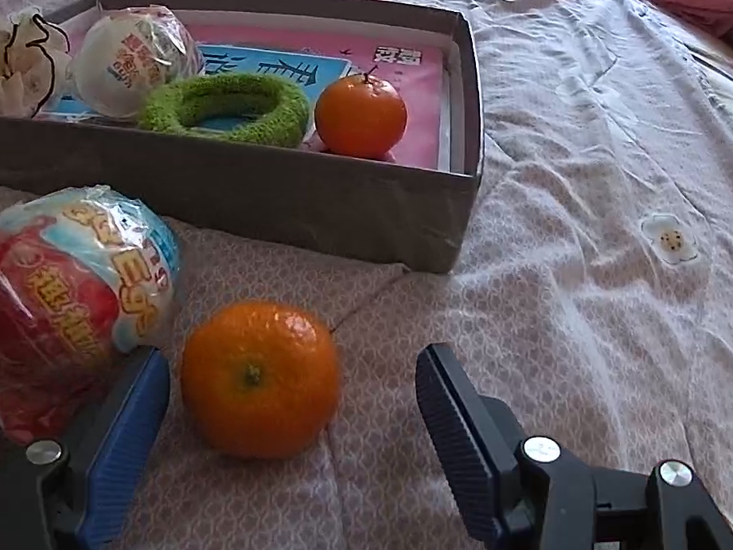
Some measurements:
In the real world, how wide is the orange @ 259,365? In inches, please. 1.5 in, roughly.
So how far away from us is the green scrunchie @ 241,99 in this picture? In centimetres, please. Somewhere near 22.5 cm.
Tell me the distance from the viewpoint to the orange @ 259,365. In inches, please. Estimated at 4.2 in.
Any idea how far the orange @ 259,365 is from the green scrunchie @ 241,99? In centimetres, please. It comes to 15.1 cm.
